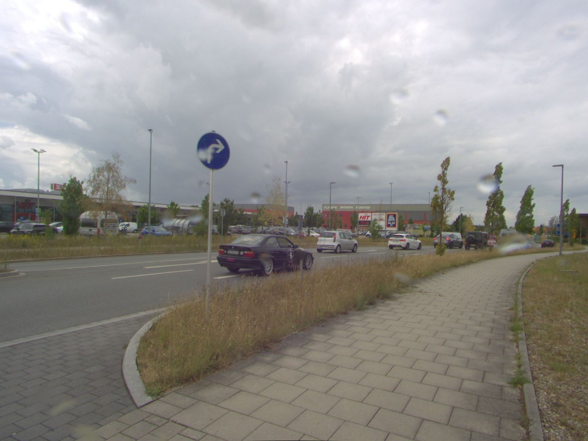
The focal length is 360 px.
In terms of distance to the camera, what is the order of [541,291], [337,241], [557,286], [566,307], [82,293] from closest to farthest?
[566,307] < [82,293] < [541,291] < [557,286] < [337,241]

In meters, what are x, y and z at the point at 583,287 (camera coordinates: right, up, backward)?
(9.05, -2.03, -11.32)

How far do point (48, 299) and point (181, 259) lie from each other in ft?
29.7

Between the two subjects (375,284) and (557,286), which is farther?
(557,286)

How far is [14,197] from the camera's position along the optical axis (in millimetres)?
63353

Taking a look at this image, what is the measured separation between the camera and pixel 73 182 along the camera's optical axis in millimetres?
29064

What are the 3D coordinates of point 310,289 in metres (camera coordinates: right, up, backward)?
(0.42, -1.67, -9.06)

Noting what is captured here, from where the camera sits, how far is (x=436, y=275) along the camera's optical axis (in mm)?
13093

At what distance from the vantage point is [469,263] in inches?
739

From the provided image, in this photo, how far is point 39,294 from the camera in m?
7.71

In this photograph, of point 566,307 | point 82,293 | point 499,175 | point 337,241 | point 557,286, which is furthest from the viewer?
point 499,175

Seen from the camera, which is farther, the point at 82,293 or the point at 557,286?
the point at 557,286

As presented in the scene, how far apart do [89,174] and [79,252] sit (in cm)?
1013

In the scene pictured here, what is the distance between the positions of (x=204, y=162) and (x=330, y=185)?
39531 millimetres

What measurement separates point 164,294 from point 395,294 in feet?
17.6

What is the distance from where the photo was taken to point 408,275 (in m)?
10.5

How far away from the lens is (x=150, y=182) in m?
35.1

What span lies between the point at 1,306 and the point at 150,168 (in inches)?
1196

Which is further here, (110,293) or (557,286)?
(557,286)

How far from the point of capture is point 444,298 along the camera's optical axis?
27.3ft

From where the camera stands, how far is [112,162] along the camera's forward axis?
25.8 m

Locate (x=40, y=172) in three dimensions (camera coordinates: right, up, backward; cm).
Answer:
(-3285, 597, -4662)

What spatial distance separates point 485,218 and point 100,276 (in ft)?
95.6
